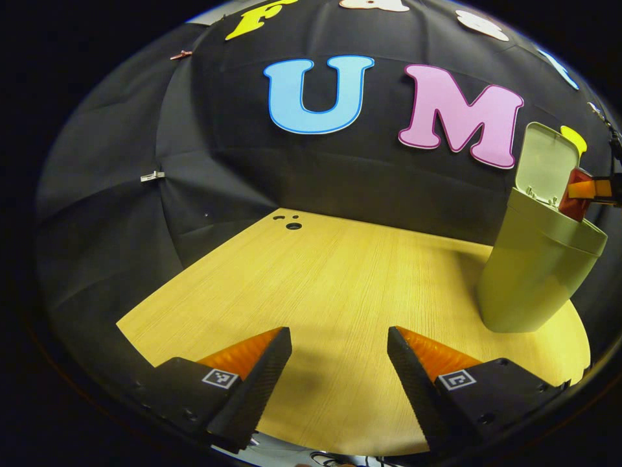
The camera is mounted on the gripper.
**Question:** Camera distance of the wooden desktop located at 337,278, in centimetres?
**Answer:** That's 44.9 cm.

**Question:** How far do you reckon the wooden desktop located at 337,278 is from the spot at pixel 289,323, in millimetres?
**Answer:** Somewhere around 166 mm.

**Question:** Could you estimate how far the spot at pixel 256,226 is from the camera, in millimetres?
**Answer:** Its depth is about 694 mm.

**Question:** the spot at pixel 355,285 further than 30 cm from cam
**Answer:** Yes.

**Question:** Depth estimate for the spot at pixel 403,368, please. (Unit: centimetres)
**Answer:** It's 9.4 cm away.

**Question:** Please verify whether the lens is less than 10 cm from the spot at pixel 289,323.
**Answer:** No.

